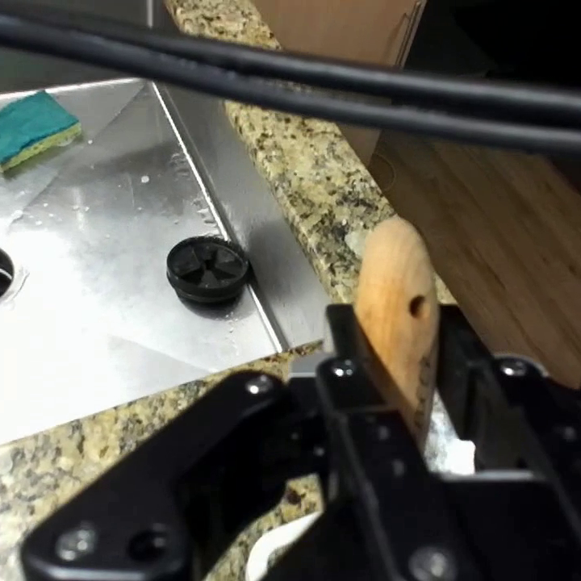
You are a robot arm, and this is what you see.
If I tell you to grab whichever is farther left in the image, which do you take, the sponge or the handle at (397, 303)?
Answer: the sponge
Sweeping your eyes across this photo in one direction, from which side, left or right, should you start so that the handle is seen before the black drain stopper?
Answer: right
If the robot turned its wrist camera as little as possible so that the sponge just slipped out of view, would it turn right or left?
Answer: right
Rebuilding this photo as paper cutout layers, should the handle be placed in front of the black drain stopper?
Answer: yes
